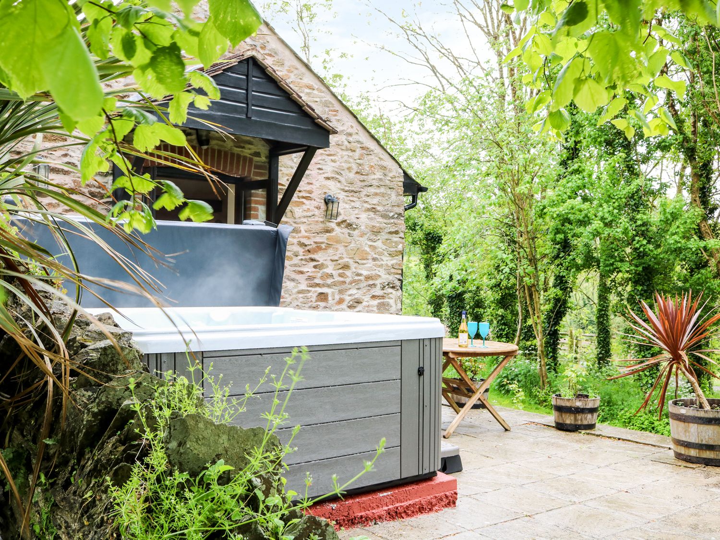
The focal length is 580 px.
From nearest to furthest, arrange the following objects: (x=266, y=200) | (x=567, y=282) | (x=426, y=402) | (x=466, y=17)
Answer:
(x=426, y=402)
(x=266, y=200)
(x=567, y=282)
(x=466, y=17)

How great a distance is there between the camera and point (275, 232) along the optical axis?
16.6 ft

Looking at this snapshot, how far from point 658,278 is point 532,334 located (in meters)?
1.83

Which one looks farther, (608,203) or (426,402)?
(608,203)

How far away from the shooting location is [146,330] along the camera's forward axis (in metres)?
2.14

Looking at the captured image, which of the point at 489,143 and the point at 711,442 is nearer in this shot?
the point at 711,442

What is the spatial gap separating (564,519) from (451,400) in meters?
2.14

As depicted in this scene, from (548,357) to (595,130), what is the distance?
2727 mm

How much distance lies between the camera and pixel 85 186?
15.5 feet

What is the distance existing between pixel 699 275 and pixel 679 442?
2.34 m

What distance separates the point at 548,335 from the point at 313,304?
3.13m

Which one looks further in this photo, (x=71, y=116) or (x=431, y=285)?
(x=431, y=285)

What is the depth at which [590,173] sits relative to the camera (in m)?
6.31

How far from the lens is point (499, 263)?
7.56 meters

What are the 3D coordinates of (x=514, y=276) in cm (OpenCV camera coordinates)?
(204, 9, 759)

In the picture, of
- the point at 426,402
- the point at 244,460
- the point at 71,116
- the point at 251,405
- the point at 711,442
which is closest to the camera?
the point at 71,116

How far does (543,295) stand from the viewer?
705 cm

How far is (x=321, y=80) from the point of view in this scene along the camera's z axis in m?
6.07

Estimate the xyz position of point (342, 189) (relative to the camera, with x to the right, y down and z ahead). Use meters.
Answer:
(-0.19, -0.85, 6.05)

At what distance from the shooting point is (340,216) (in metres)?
5.99

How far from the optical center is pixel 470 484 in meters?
3.58

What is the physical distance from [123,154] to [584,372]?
5310 millimetres

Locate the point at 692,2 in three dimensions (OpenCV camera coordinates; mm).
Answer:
(464, -373, 804)
